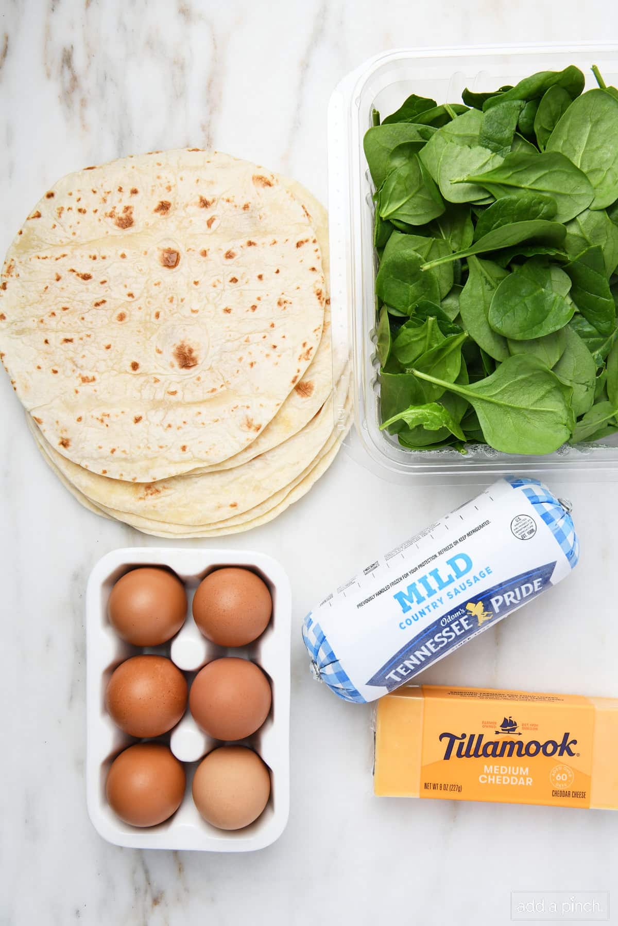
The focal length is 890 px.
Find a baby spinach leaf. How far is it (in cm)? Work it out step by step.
Position in the image: (519, 406)
Endpoints: (415, 370), (572, 428)
Size in pixels = √((572 − 415)² + (428 − 370)²) = 167 px
Physical size ≈ 9.1 cm
Distance = focal length × physical size ÷ size in pixels = 890 × 9.1 ÷ 167 = 48.5 cm
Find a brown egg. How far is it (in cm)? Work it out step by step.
Position in the image: (230, 787)
Endpoints: (221, 829), (240, 746)
Size in pixels = √((240 − 221)² + (829 − 746)²) = 85 px
Physical size ≈ 4.7 cm
Distance = focal length × physical size ÷ size in pixels = 890 × 4.7 ÷ 85 = 49.2 cm
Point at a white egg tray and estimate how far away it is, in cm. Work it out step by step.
Position in the image: (186, 728)
Endpoints: (181, 550), (192, 847)
Size in pixels = √((192 − 181)² + (847 − 550)²) = 297 px
Physical size ≈ 17.1 cm
Distance = focal length × physical size ÷ size in pixels = 890 × 17.1 ÷ 297 = 51.2 cm
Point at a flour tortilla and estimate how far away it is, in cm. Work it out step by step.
Position in the image: (213, 484)
Endpoints: (97, 504), (324, 443)
Size in pixels = √((324 − 97)² + (504 − 443)²) = 235 px
Physical size ≈ 14.6 cm
Distance = focal length × physical size ÷ size in pixels = 890 × 14.6 ÷ 235 = 55.3 cm
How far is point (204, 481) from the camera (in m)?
0.552
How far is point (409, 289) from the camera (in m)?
0.490
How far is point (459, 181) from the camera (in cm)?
47.2
